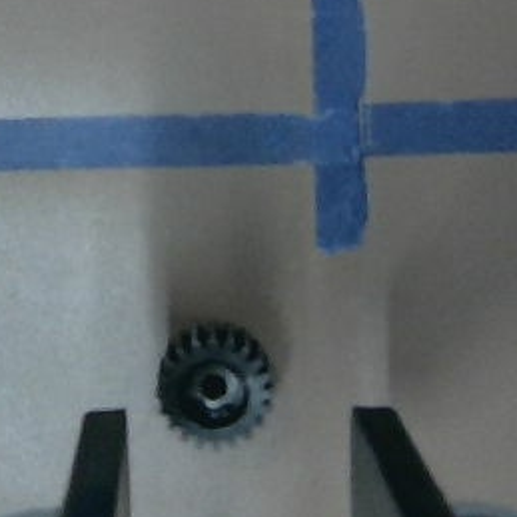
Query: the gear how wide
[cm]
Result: approx. 2.2 centimeters
